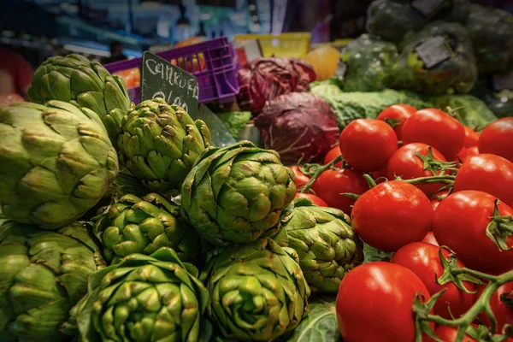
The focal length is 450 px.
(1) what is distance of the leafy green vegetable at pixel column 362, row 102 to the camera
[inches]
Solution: 36.0 inches
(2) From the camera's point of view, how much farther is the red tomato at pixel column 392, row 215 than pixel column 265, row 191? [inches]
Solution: 2.4 inches
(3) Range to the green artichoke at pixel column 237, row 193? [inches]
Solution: 14.9 inches
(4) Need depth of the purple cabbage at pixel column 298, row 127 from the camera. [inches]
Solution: 30.7 inches
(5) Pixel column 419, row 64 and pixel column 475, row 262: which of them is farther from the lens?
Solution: pixel column 419, row 64
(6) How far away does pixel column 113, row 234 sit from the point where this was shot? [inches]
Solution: 15.6 inches
